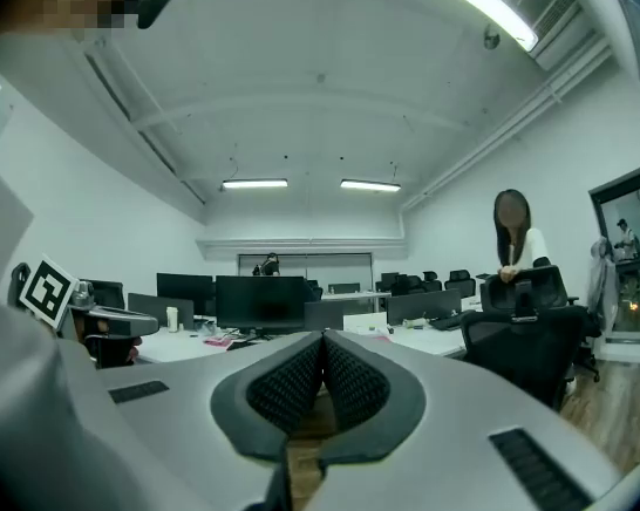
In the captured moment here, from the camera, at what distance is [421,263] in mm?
3923

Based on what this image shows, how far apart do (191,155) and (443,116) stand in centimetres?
443.2

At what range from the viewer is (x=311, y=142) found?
8.770 ft

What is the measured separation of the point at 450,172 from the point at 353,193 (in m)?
2.408

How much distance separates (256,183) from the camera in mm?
2852

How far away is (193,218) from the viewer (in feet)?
12.177

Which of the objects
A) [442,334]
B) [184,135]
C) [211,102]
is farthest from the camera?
[184,135]

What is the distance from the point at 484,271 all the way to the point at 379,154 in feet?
9.197

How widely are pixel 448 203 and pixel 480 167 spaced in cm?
95.9

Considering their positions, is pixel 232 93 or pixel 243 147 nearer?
pixel 232 93

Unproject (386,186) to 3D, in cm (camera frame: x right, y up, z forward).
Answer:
(125.0, 128.6, 304.8)

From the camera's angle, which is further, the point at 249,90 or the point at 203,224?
the point at 203,224

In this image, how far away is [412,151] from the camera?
9.113 ft

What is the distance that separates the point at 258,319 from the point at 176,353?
55.4cm

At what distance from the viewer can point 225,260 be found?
13.851 ft

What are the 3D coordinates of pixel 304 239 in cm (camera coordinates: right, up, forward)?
(-35.4, 35.1, 389.7)

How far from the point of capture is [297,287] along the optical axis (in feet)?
3.919

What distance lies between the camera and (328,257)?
4594mm

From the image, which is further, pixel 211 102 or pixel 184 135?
pixel 184 135

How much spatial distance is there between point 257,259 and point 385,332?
390.2 cm

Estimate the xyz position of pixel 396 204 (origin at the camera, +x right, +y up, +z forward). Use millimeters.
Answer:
(2162, 1420, 4579)

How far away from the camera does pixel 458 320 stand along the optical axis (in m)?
1.116

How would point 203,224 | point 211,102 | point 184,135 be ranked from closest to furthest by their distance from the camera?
point 211,102 → point 184,135 → point 203,224
